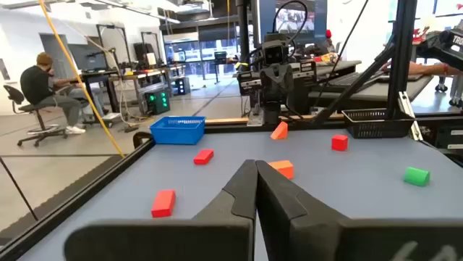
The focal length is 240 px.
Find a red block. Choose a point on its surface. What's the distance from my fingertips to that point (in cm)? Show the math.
Where the fingertips would meet: at (255, 173), depth ≈ 11.0 cm
Red block: at (164, 200), depth ≈ 40.9 cm
Forward = object depth - fingertip depth = 40.9 - 11.0 = 29.9 cm
Right of the fingertips ≈ -13.0 cm
Down from the fingertips ≈ 9.9 cm
Distance = √(forward² + right² + down²) = √(29.9² + (-13.0)² + 9.9²) = 34.1 cm
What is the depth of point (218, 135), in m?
0.76
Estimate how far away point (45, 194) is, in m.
2.17
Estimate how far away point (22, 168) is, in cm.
278.3
